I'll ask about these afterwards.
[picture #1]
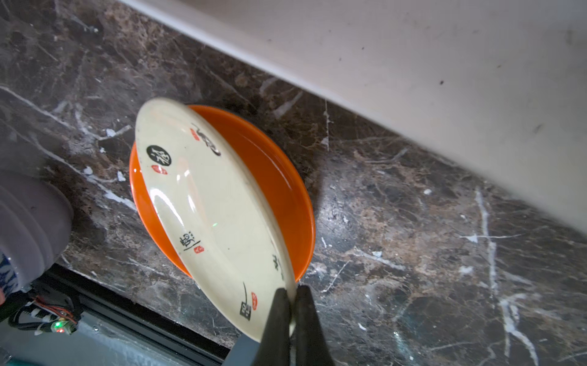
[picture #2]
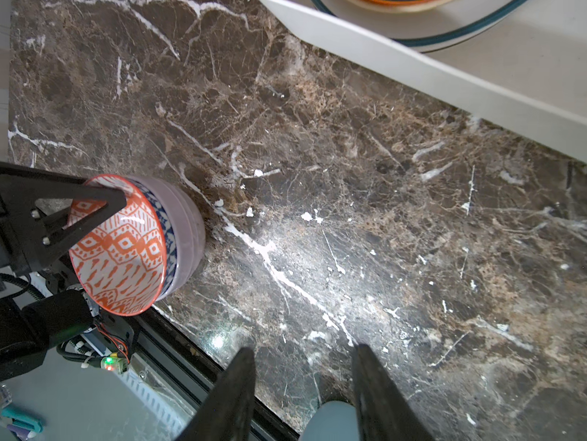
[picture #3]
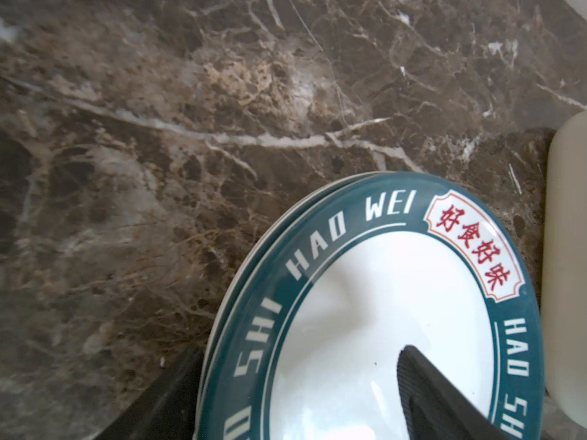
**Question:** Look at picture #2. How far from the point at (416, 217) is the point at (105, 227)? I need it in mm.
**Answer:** 305

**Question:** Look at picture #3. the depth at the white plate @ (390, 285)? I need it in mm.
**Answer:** 117

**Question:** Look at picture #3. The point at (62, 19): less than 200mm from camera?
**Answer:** Yes.

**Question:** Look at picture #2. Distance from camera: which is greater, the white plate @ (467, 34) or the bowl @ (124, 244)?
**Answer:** bowl

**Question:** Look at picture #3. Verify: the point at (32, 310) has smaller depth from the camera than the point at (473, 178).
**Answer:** Yes.

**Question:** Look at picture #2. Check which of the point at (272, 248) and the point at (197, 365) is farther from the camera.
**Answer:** point at (197, 365)

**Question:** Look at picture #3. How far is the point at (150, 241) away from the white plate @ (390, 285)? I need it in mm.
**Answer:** 108

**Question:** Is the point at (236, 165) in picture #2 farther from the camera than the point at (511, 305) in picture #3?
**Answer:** Yes.

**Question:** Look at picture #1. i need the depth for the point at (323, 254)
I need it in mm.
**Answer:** 174

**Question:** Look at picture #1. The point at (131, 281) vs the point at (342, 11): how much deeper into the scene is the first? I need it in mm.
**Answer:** 156

